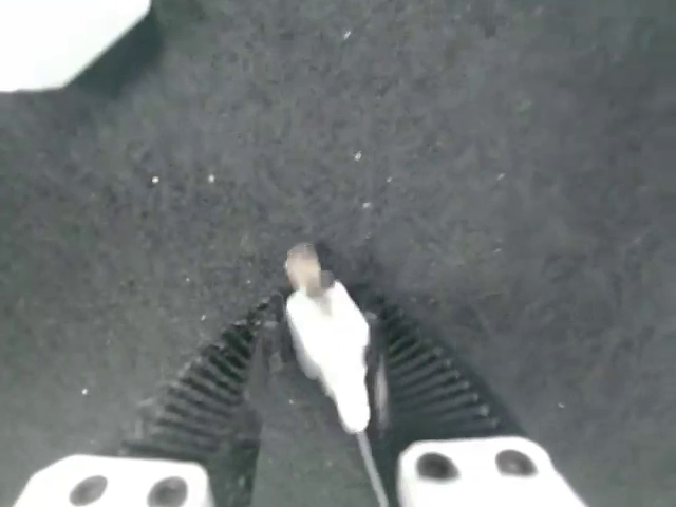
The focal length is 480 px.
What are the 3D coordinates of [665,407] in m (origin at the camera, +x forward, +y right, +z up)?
(0.134, 0.094, -0.045)

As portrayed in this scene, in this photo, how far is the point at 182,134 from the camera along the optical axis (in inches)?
4.08

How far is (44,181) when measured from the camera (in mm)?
107

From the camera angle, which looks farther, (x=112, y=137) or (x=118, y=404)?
(x=118, y=404)

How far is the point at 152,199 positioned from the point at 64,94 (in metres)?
0.027

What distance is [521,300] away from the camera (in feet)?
0.395

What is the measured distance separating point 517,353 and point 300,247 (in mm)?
64

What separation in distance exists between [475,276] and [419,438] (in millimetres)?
48

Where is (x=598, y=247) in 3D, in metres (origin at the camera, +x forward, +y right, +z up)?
(0.115, 0.064, 0.000)

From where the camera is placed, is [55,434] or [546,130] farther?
[55,434]

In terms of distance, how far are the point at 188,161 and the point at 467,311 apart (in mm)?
76

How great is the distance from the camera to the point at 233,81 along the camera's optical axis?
0.327 ft

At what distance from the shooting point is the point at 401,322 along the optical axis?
0.111m

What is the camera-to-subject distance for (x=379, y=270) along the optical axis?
11.7 cm

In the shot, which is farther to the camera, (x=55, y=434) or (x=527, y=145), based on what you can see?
(x=55, y=434)

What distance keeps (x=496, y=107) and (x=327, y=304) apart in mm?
57

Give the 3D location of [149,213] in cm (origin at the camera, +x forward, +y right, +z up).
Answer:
(11.0, -4.2, 0.7)

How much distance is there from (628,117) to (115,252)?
11.9cm

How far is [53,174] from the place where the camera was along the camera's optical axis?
0.107 meters

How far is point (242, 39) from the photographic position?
9.7cm

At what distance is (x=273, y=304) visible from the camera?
11.8 centimetres
